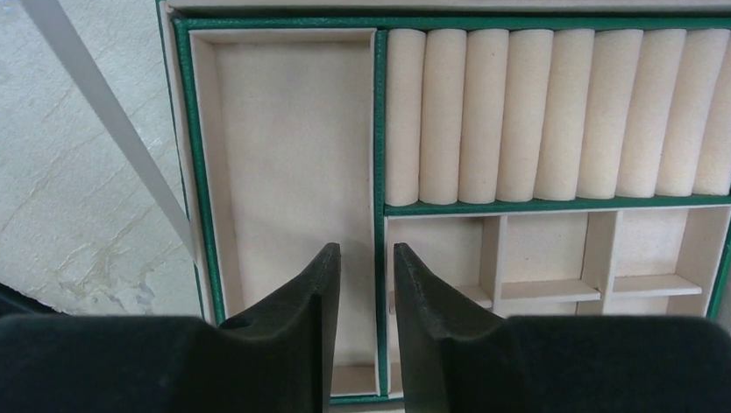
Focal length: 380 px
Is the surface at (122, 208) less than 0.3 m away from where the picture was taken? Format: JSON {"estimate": true}
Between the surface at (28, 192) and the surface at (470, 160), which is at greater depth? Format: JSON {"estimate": "surface at (28, 192)"}
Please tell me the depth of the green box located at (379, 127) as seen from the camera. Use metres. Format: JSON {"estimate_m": 0.136}
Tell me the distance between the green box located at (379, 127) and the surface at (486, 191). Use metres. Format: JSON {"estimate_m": 0.047}
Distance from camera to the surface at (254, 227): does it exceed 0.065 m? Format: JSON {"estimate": true}
